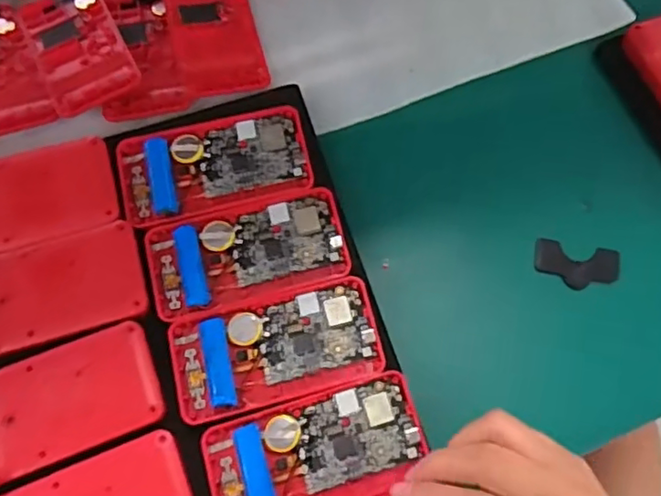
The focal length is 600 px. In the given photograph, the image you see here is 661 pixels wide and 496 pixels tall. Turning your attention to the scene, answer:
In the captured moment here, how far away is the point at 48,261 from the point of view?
0.378 metres

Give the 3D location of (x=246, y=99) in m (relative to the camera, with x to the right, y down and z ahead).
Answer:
(-0.058, -0.104, 0.417)

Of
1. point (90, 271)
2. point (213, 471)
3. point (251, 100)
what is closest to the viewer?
point (213, 471)

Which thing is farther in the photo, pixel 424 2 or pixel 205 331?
pixel 424 2

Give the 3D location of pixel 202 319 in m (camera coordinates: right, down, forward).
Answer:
(-0.078, 0.043, 0.369)

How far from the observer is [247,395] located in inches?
13.92

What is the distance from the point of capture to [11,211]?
38.5cm

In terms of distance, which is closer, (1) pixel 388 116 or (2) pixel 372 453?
(2) pixel 372 453

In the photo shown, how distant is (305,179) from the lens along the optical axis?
395 mm

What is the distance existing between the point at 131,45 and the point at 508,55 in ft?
0.891

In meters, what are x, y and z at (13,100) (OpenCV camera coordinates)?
(-0.218, -0.102, 0.421)

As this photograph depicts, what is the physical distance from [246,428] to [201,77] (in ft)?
0.784

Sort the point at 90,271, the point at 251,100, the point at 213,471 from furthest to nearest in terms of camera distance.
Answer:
1. the point at 251,100
2. the point at 90,271
3. the point at 213,471

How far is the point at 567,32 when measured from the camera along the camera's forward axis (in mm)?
410

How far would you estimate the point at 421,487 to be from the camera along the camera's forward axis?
0.291 meters

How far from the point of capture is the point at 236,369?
1.171ft

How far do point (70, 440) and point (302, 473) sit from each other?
13.0cm

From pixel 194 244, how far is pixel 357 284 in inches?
4.17

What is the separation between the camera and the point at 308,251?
1.250ft

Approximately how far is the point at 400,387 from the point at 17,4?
1.314 ft

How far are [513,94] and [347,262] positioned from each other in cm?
17.3

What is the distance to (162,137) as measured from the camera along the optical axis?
0.400 metres

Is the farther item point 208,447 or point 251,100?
point 251,100
